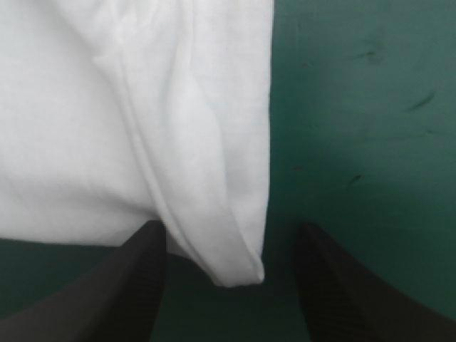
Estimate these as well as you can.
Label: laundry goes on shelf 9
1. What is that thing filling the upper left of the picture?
A piece of white fabric
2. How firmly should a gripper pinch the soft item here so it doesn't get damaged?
Gently but securely
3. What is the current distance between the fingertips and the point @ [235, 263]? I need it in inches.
0.3 inches
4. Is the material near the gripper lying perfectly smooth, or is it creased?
Creased
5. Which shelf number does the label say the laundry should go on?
The label says shelf 9.
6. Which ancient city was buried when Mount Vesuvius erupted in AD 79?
Pompeii was buried by the eruption of Mount Vesuvius.
